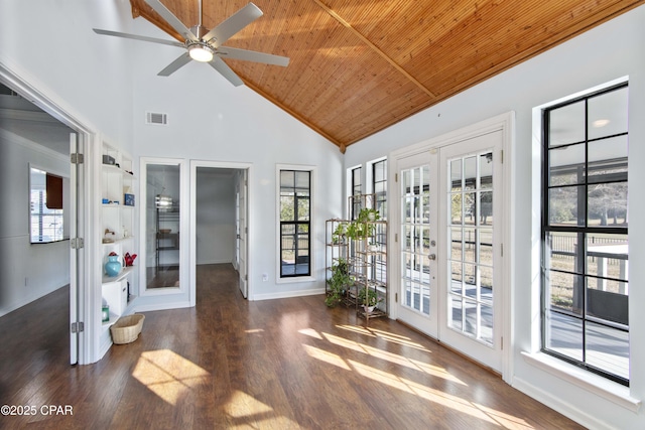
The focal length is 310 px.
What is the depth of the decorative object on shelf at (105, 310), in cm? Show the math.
Endpoints: (104, 298), (104, 322)
Real size ≈ 26.8 cm
Apparent size = 322 - 298 = 24 px
Distance = focal length · real size / apparent size = 310 · 26.8 / 24 = 346.2 cm
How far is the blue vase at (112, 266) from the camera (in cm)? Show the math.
Endpoints: (113, 255), (113, 276)
Real size ≈ 24.7 cm
Apparent size = 276 - 255 = 21 px
Distance = focal length · real size / apparent size = 310 · 24.7 / 21 = 364.6 cm
